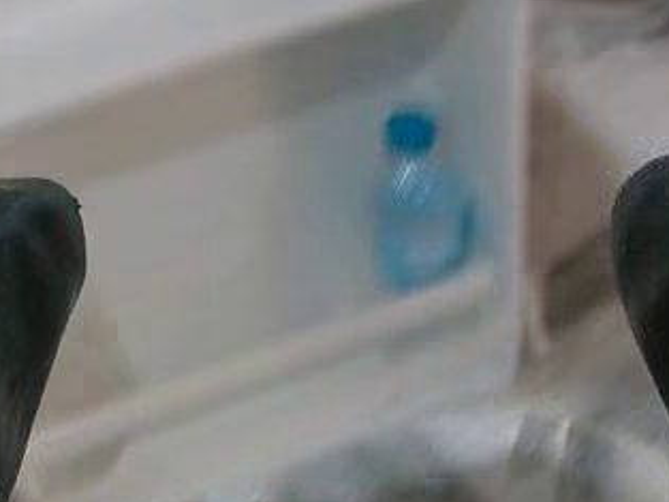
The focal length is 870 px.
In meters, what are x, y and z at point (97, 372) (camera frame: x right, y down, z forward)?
(-0.151, 0.077, 0.556)

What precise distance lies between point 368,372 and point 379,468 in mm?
326

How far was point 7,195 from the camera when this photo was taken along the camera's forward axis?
87 millimetres

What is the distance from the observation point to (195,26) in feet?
1.411

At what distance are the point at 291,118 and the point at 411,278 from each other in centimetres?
14.3

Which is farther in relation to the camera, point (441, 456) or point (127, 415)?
point (441, 456)

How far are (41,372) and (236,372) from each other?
0.500 m

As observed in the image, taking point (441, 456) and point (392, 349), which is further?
point (441, 456)

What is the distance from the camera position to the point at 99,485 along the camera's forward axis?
0.581 m

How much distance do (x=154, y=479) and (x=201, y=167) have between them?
22.1 centimetres

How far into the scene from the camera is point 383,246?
583 mm

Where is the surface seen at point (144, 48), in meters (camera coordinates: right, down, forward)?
(-0.095, -0.101, 0.423)

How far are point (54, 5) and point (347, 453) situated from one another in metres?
0.630

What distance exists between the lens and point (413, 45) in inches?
20.06

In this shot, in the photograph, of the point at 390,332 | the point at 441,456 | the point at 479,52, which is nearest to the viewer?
the point at 479,52

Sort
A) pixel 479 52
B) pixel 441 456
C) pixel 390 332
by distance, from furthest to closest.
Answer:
pixel 441 456
pixel 390 332
pixel 479 52

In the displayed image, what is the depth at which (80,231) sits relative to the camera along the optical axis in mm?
102

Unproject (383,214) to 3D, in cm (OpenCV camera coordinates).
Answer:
(3.1, -2.4, 57.2)

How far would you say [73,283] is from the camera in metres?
0.101

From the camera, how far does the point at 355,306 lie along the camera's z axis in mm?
605

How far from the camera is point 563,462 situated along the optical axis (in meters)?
0.916

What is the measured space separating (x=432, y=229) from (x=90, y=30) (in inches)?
9.81

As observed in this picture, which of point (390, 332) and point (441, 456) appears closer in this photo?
point (390, 332)
